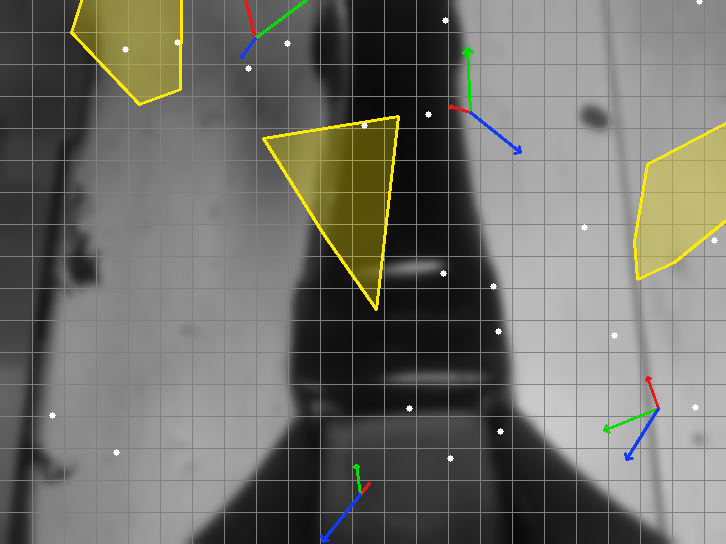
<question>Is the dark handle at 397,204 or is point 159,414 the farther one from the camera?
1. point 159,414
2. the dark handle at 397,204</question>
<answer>1.</answer>
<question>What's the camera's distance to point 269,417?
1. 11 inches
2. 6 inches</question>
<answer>1.</answer>
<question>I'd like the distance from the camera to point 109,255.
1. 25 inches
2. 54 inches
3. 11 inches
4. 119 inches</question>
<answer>3.</answer>
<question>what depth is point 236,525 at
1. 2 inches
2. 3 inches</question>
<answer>2.</answer>
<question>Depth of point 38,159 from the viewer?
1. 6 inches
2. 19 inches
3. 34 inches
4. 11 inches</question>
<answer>4.</answer>
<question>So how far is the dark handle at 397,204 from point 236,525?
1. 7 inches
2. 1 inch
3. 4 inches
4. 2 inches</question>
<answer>4.</answer>
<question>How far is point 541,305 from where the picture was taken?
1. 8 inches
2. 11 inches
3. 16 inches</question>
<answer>2.</answer>
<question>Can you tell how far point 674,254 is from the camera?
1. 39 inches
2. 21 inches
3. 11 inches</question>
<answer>3.</answer>
